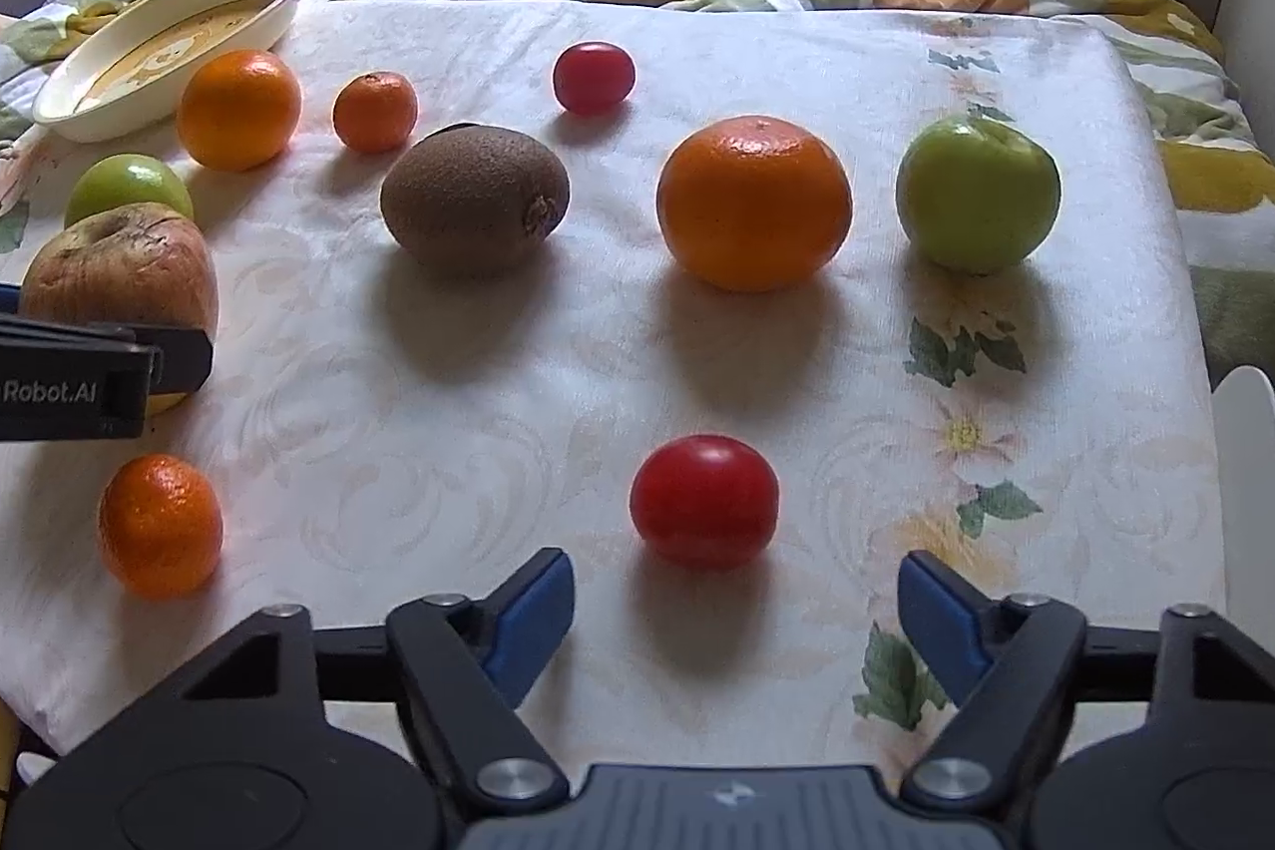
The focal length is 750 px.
Question: Let's figure out how wide the small red tomato at (x=701, y=500) is. In centimetres, please.
Answer: Best guess: 3.2cm.

Question: Camera-to-smaller orange at (x=159, y=528) range? In centimetres, please.
Answer: Maybe 13.6cm.

Question: Determine the distance from the smaller orange at (x=159, y=528) to the small red tomato at (x=701, y=500). In centimetres, please.
Answer: My estimate is 13.1cm.

Question: From the camera, how far is the small red tomato at (x=701, y=500)? In centimetres, please.
Answer: 15.3cm or so.

